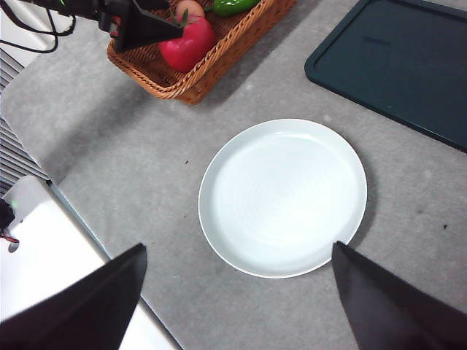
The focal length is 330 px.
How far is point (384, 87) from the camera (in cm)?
38.3
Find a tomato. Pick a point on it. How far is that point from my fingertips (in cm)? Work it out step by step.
Where the fingertips would meet: at (241, 252), depth ≈ 12.3 cm
Tomato: at (182, 52), depth ≈ 44.5 cm
Forward = object depth − fingertip depth = 44.5 − 12.3 = 32.2 cm
Right of the fingertips ≈ -7.7 cm
Down from the fingertips ≈ -19.3 cm
Distance = √(forward² + right² + down²) = √(32.2² + (-7.7)² + (-19.3)²) = 38.3 cm
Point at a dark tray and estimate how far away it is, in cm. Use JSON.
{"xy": [392, 57], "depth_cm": 39.7}
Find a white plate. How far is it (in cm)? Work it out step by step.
Location: (282, 191)
Edge pixels: (222, 258), (342, 138)
Span in pixels = √((342 − 222)² + (258 − 138)²) = 170 px
Actual span ≈ 18.4 cm
Distance = focal length × actual span ÷ span in pixels = 330 × 18.4 ÷ 170 = 35.7 cm
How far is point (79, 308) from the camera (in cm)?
8.0
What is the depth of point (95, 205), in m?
0.461
